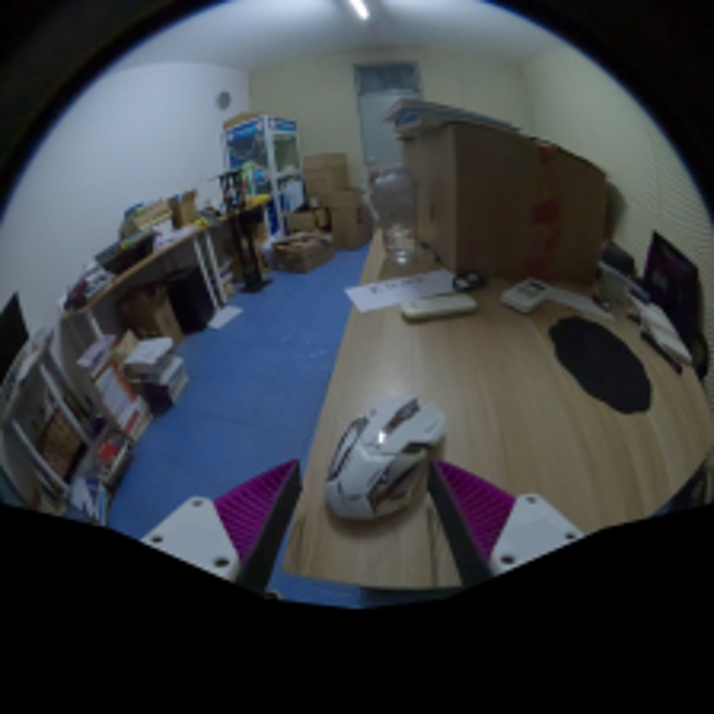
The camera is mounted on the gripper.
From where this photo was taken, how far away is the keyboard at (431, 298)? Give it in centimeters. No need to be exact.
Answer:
Roughly 45 centimeters.
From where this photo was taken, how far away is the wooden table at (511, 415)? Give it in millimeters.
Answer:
Close to 247 millimeters.
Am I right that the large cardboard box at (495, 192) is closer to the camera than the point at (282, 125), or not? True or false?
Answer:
true
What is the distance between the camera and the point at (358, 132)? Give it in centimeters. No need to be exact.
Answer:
I'd estimate 274 centimeters.
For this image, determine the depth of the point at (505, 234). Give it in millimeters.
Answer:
That's 441 millimeters.
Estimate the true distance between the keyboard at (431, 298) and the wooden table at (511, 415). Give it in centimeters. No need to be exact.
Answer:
About 26 centimeters.
